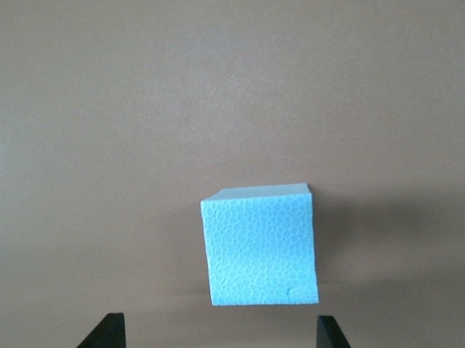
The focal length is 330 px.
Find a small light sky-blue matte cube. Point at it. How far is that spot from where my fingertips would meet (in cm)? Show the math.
Where the fingertips would meet: at (223, 322), depth ≈ 16.4 cm
Small light sky-blue matte cube: at (258, 236), depth ≈ 16.7 cm
Forward = object depth − fingertip depth = 16.7 − 16.4 = 0.3 cm
Right of the fingertips ≈ 1.8 cm
Down from the fingertips ≈ -4.3 cm
Straight-line distance = √(forward² + right² + down²) = √(0.3² + 1.8² + (-4.3)²) = 4.7 cm
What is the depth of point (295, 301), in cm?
16.8
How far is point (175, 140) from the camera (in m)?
0.233
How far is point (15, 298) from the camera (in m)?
0.265
